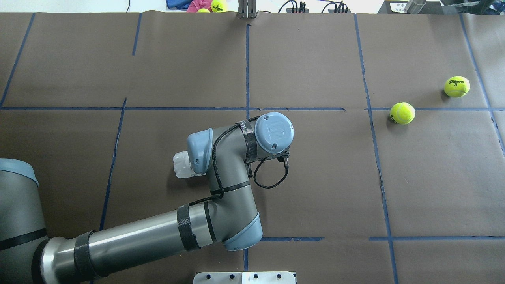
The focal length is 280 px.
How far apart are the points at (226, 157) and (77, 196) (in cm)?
56.6
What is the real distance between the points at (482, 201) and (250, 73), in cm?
80.0
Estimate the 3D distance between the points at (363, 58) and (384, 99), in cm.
17.6
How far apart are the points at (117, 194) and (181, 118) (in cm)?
29.3
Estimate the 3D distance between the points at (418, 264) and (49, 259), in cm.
83.3
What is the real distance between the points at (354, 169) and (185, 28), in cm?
77.0
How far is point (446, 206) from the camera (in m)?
0.79
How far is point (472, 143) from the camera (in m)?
0.86
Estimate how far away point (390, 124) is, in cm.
88.3
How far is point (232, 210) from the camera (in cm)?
47.6
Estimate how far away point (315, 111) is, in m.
0.89
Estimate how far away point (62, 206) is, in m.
0.79
